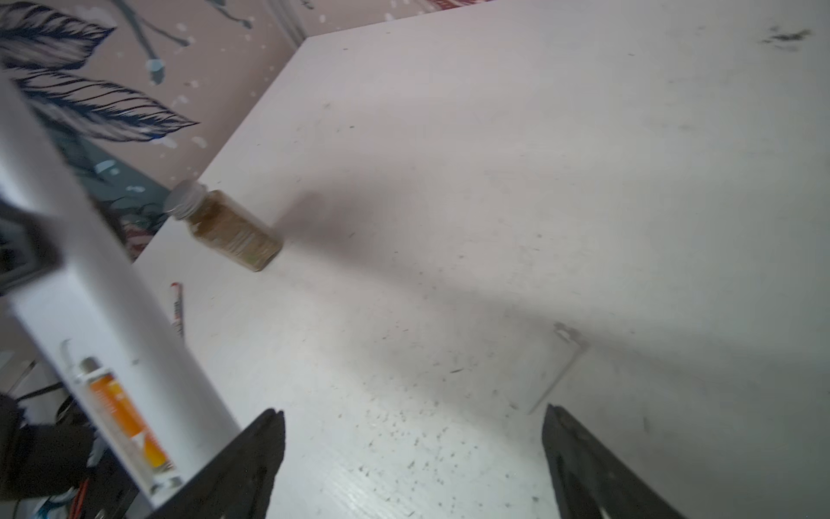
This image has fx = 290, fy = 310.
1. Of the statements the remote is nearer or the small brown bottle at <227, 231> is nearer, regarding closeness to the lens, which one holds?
the remote is nearer
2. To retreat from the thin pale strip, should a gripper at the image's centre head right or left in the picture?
left
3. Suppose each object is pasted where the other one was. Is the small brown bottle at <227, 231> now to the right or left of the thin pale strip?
right
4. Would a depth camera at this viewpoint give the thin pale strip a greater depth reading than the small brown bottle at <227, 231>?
no
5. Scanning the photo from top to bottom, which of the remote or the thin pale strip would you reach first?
the remote
